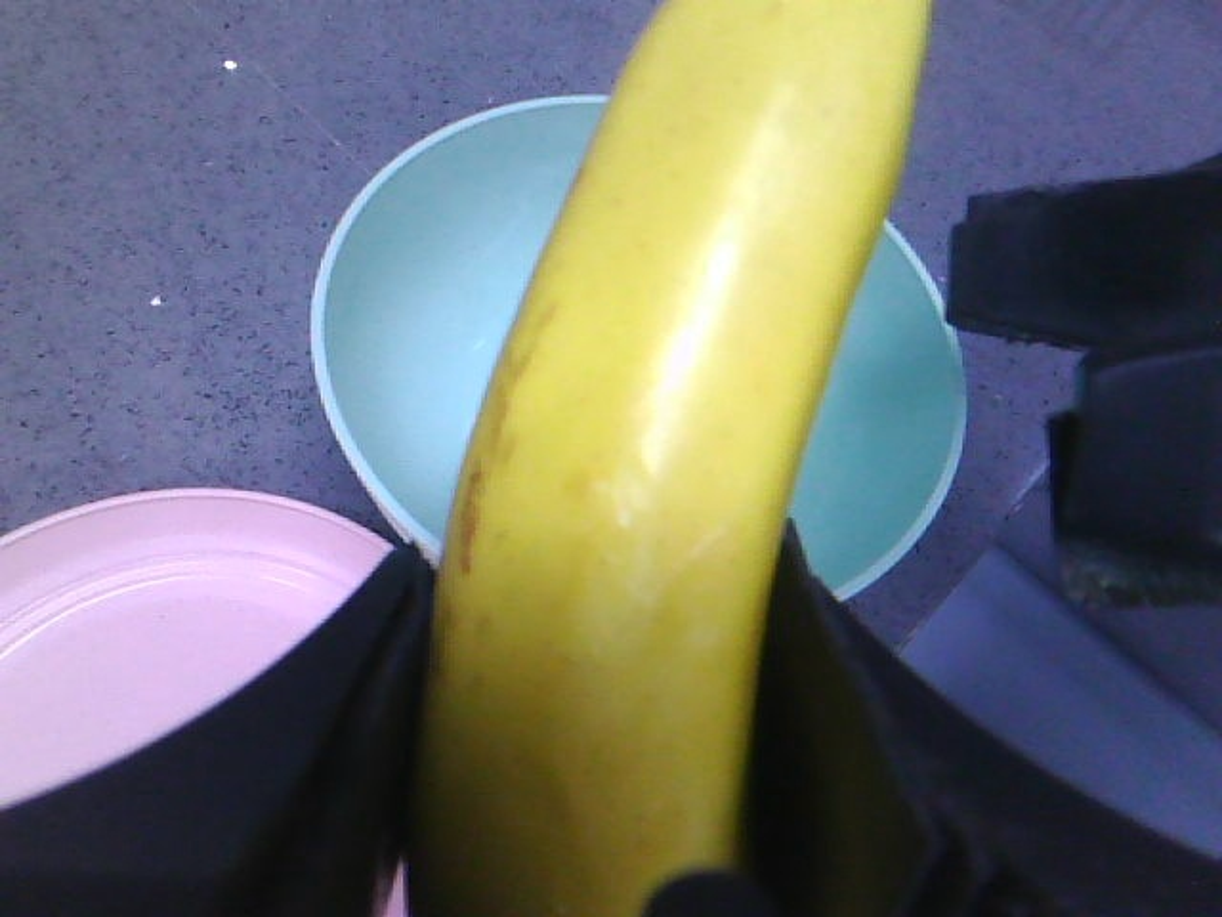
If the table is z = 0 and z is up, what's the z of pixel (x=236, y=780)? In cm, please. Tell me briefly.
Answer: Pixel (x=236, y=780) is 23.9 cm above the table.
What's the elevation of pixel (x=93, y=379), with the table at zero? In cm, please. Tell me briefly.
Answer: Relative to the table, the height of pixel (x=93, y=379) is 0.0 cm.
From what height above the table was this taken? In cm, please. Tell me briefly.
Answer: The camera is 31.6 cm above the table.
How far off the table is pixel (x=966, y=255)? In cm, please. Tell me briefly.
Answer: Pixel (x=966, y=255) is 18.3 cm above the table.
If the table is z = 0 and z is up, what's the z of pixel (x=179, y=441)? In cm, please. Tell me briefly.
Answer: Measured up from the table, pixel (x=179, y=441) is at 0.0 cm.
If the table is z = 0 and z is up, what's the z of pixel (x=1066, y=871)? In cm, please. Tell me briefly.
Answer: Measured up from the table, pixel (x=1066, y=871) is at 25.2 cm.
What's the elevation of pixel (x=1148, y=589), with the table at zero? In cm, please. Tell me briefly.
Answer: Pixel (x=1148, y=589) is 20.4 cm above the table.
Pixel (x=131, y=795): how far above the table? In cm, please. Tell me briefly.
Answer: Pixel (x=131, y=795) is 24.1 cm above the table.
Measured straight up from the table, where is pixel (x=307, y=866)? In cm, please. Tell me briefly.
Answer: Relative to the table, the height of pixel (x=307, y=866) is 23.3 cm.
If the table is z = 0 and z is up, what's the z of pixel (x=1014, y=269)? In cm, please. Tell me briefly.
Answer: Measured up from the table, pixel (x=1014, y=269) is at 18.8 cm.
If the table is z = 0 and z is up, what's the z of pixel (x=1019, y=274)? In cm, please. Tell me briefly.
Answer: Relative to the table, the height of pixel (x=1019, y=274) is 18.8 cm.
